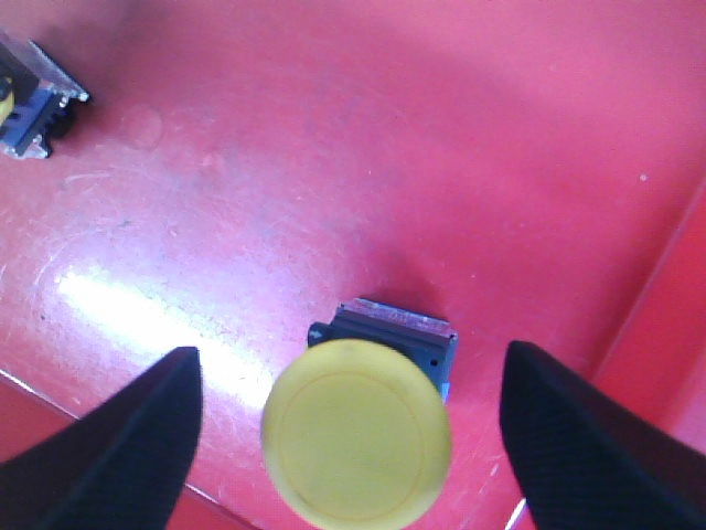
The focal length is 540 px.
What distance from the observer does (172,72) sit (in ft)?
0.629

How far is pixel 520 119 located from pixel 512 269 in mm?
48

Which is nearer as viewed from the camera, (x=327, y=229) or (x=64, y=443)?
(x=64, y=443)

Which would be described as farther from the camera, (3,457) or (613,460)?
(3,457)

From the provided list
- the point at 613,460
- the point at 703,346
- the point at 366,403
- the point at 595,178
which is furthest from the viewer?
the point at 595,178

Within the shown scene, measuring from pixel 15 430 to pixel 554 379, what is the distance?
7.15 inches

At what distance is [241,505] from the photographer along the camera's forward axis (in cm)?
19.2

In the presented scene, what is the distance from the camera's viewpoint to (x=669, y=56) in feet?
0.543

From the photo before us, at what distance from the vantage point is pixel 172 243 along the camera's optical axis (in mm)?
193

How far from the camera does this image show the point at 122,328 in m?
0.198

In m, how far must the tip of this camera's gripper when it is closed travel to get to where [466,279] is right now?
0.070

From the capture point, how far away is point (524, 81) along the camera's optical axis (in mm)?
173

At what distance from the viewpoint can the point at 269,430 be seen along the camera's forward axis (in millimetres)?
112

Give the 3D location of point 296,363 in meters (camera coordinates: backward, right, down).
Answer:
(-0.114, -0.012, 0.024)

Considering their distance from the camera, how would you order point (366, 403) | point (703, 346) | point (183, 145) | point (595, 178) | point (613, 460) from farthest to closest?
point (183, 145)
point (595, 178)
point (703, 346)
point (366, 403)
point (613, 460)

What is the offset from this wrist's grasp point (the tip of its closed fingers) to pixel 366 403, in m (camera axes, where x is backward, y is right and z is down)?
(0.014, 0.003, 0.000)

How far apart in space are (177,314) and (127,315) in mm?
19

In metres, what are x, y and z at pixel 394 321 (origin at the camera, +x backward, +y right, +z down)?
(-0.154, 0.012, 0.021)

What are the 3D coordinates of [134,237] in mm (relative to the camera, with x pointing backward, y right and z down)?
(-196, -78, -3)

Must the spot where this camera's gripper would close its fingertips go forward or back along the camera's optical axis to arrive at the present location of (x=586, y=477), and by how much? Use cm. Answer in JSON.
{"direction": "back", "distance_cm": 3.6}

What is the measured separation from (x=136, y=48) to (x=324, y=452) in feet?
0.514

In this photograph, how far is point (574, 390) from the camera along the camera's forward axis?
95 millimetres

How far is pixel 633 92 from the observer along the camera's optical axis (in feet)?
0.550

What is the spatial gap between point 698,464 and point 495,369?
0.104 meters

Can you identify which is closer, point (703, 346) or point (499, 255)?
point (703, 346)

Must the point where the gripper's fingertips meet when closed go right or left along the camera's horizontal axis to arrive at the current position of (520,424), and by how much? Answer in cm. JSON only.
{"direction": "right", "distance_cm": 3.4}

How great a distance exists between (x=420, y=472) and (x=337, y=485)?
17mm
